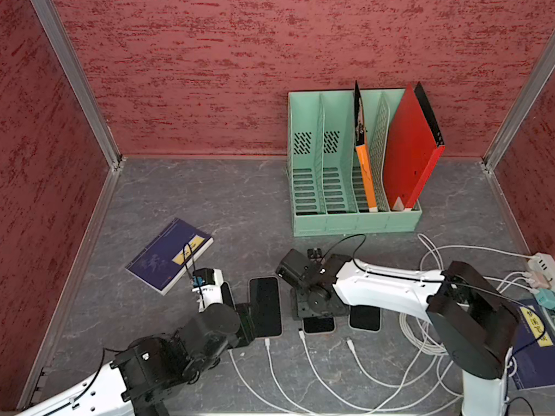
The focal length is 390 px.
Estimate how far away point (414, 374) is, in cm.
83.1
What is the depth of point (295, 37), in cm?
95.5
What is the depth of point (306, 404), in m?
0.797
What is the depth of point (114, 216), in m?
1.093
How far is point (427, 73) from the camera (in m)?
1.039
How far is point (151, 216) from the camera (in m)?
1.090
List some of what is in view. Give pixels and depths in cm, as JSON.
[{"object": "green file organizer", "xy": [327, 190], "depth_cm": 115.4}, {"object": "orange folder", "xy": [359, 119], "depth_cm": 89.9}, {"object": "red folder", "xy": [408, 146], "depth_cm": 99.9}]
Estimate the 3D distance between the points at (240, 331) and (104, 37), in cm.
77.6
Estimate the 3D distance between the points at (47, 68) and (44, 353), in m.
0.661
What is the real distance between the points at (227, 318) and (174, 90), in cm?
71.2
